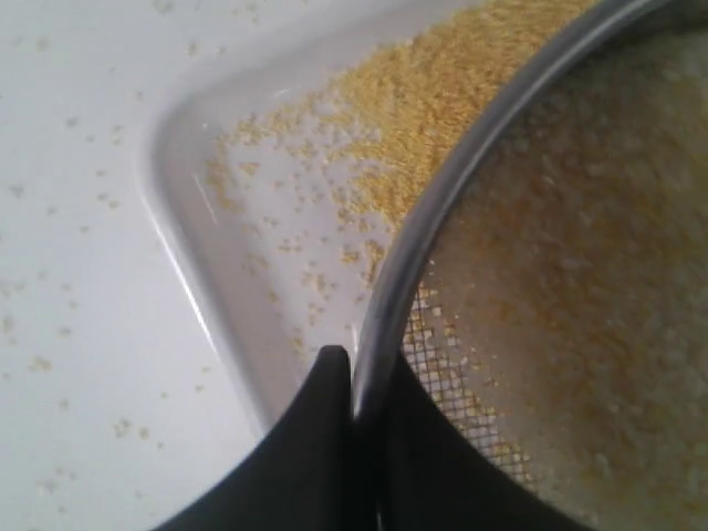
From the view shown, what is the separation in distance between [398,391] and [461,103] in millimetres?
103

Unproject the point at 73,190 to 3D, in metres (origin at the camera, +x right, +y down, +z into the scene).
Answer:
(-0.089, -0.016, 0.175)

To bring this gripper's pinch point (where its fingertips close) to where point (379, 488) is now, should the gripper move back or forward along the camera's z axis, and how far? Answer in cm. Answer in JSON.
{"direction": "back", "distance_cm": 3.1}

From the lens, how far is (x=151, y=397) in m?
0.18

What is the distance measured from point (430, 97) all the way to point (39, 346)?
14.8cm

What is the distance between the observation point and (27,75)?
17.3cm

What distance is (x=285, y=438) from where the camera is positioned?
80 mm

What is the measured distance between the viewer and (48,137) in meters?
0.17

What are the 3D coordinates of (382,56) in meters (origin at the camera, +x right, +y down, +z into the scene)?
(0.009, -0.058, 0.172)

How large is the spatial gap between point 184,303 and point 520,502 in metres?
0.14

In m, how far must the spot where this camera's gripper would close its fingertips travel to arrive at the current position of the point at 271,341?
0.07

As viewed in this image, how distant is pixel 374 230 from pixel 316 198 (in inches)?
0.85

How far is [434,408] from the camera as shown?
0.09 meters

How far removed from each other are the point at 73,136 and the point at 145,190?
0.090 feet

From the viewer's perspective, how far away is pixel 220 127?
0.17 meters

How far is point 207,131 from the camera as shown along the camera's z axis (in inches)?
6.80

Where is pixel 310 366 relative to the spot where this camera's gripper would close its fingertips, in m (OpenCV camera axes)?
(-0.016, 0.010, 0.063)

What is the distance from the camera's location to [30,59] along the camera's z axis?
0.17m

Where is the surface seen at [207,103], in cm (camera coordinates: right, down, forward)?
(-4.5, -4.3, 17.1)

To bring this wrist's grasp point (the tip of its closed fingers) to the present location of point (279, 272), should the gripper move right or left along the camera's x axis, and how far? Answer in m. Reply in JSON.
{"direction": "left", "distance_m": 0.026}

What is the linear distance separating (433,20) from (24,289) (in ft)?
0.51

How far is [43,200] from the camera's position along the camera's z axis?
175 millimetres
